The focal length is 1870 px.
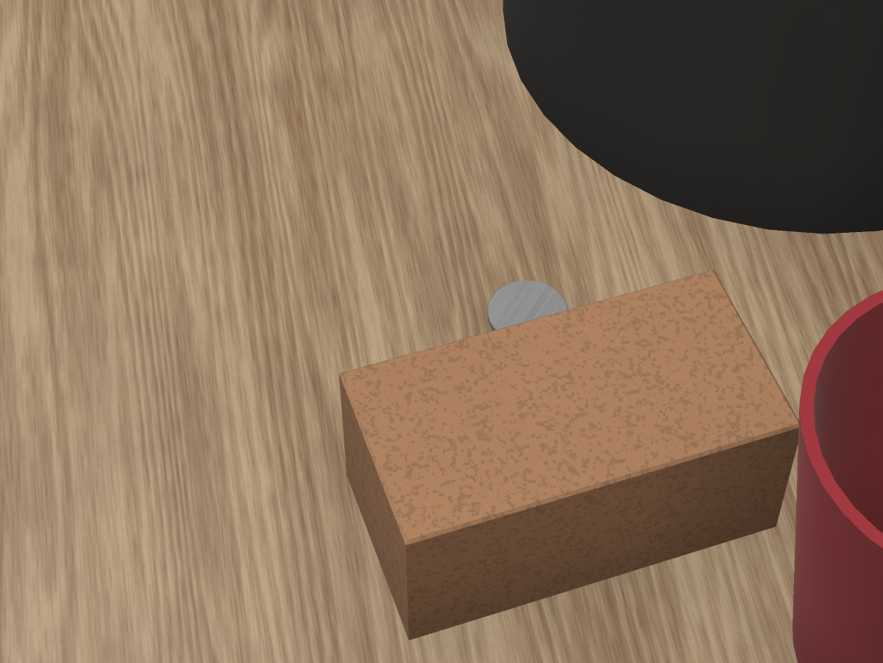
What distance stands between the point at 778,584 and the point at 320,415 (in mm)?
134

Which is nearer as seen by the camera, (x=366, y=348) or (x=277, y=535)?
(x=277, y=535)

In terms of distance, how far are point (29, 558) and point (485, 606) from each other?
0.12m

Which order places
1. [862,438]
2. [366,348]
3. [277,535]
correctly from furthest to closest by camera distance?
[366,348]
[277,535]
[862,438]

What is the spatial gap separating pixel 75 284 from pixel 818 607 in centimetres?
24.3

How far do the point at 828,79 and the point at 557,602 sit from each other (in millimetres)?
161

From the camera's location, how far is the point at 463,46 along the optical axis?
24.32 inches

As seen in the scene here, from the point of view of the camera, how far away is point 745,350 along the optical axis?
0.48 meters

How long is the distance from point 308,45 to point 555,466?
217 mm

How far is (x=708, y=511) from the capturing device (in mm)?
484

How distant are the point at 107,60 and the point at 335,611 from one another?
0.22 m

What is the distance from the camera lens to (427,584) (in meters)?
0.46

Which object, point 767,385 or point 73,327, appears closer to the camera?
point 767,385

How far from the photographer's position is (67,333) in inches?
21.46

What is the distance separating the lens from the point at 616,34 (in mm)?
537

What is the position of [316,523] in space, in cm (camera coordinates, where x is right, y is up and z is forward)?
(-3.4, -5.2, 50.6)

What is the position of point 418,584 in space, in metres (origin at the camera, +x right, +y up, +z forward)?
(-0.006, -0.062, 0.462)

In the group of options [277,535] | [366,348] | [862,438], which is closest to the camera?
[862,438]

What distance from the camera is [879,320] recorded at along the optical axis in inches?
16.94

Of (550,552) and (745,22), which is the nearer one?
(550,552)

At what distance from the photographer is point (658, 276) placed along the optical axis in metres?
0.56

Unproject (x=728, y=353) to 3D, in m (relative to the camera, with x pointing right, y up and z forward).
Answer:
(0.073, -0.006, 0.479)

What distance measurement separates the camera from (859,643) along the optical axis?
1.406 ft
